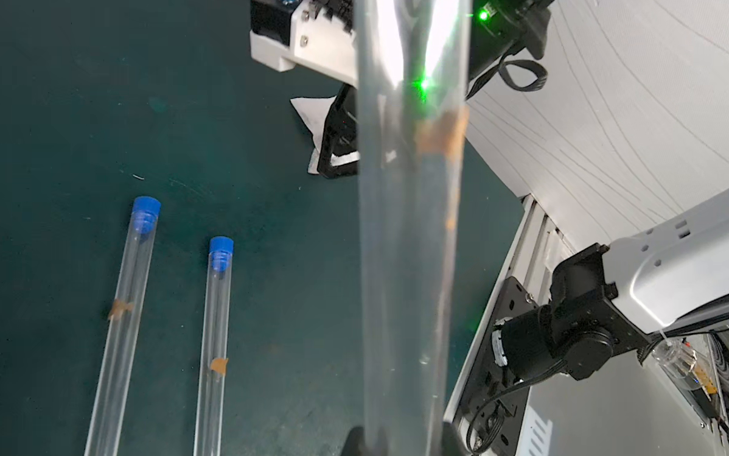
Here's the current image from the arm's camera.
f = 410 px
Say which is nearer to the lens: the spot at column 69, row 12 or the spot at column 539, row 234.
spot at column 69, row 12
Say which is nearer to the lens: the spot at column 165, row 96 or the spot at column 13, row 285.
spot at column 13, row 285
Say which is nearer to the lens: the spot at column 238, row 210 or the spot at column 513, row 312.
spot at column 238, row 210
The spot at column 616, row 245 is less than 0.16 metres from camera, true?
nope
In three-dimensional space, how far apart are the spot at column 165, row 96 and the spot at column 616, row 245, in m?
0.388
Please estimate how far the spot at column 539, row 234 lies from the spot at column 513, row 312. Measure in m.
0.179
